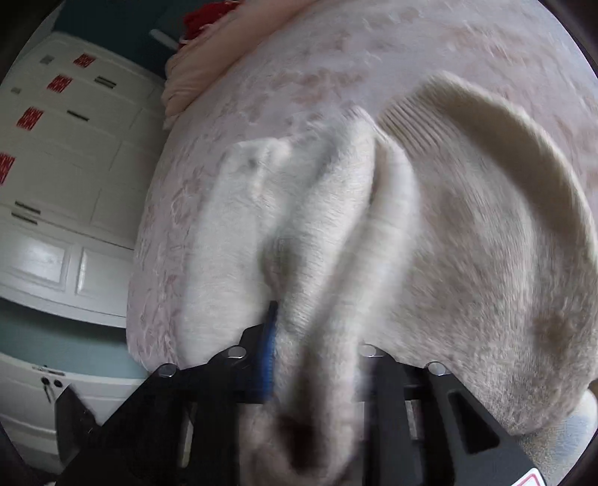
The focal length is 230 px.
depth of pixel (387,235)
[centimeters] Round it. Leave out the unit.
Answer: 12
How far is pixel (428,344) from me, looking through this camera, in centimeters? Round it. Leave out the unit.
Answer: 12
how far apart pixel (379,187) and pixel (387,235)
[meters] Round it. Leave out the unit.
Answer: 0.03
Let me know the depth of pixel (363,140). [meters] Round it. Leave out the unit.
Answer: 0.14
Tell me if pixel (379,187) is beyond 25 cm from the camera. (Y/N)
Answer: N
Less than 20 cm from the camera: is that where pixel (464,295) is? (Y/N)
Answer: Y
